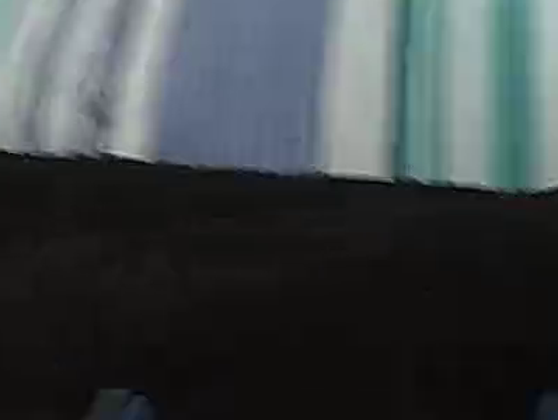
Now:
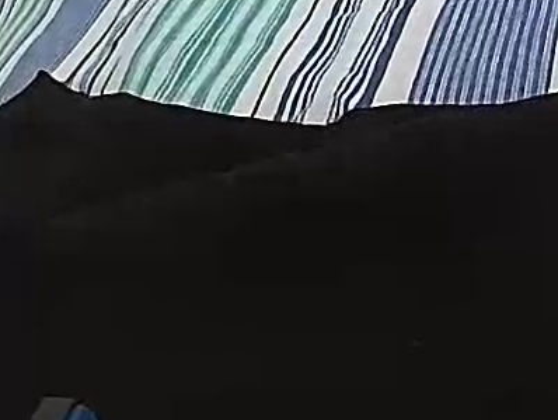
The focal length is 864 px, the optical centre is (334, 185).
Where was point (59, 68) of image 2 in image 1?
out of view
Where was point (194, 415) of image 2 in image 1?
out of view
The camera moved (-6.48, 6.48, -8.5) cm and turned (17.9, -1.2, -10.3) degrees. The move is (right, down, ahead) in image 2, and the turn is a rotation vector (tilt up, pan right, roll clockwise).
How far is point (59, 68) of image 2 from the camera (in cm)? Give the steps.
Match in image 1: out of view, so can't triangulate
Depth by eye ≈ 49.3 cm
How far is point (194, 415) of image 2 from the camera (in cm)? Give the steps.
Match in image 1: out of view, so can't triangulate
Depth by eye ≈ 22.8 cm
